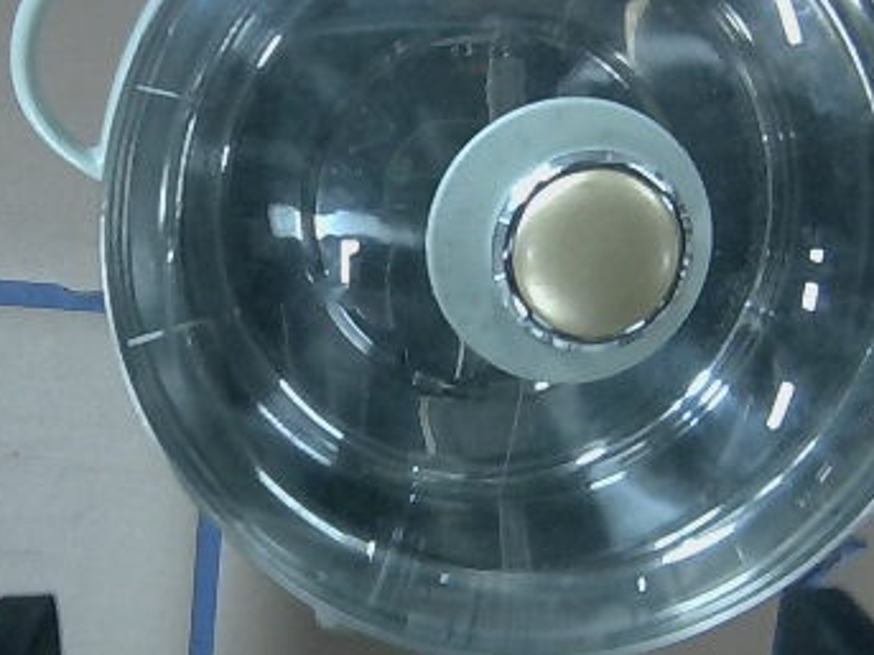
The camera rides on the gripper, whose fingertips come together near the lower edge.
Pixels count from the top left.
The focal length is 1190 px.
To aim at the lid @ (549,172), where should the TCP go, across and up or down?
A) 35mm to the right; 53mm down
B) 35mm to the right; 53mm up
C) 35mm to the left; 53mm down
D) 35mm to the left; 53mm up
B
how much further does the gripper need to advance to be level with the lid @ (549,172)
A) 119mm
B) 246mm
A
